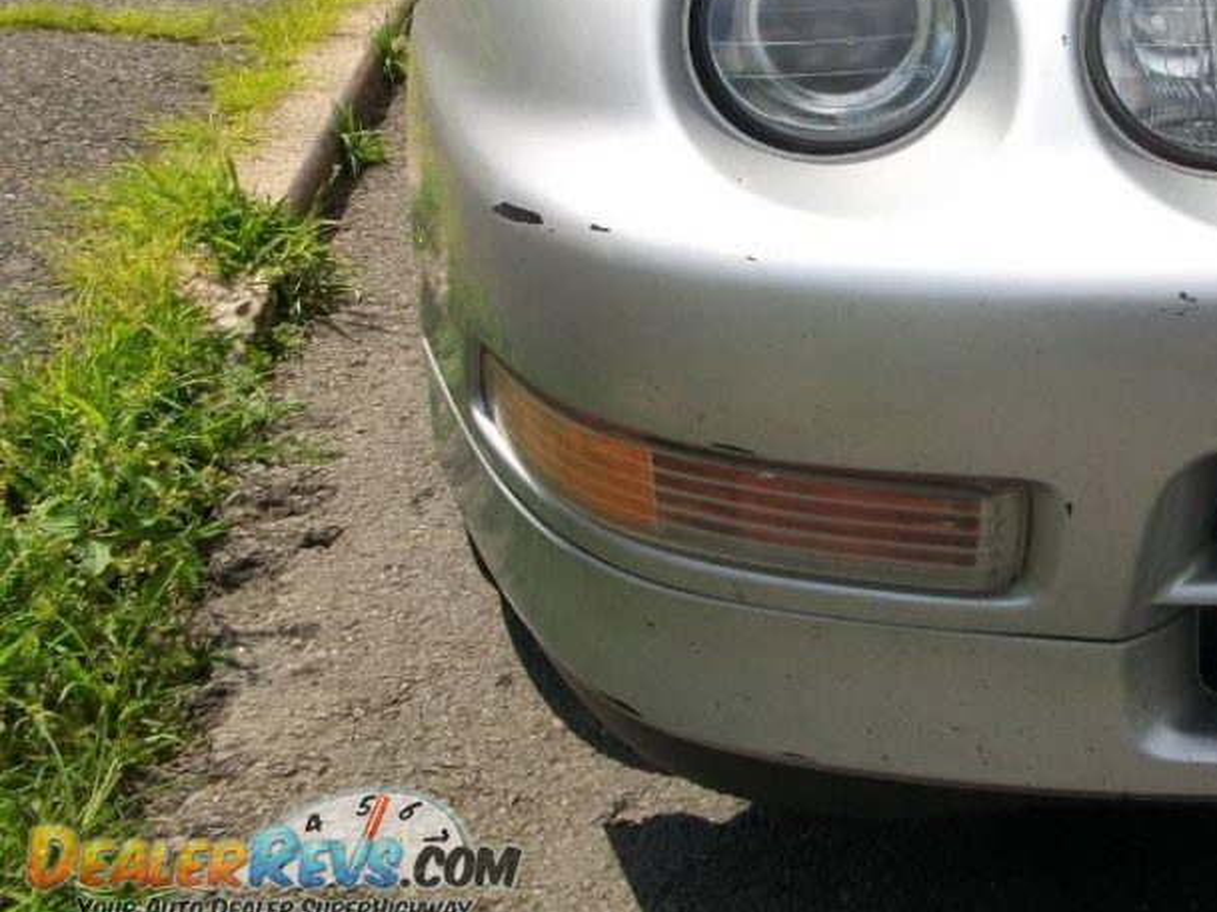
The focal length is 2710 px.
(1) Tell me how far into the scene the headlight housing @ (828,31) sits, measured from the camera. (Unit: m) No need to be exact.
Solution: Looks like 1.23 m.
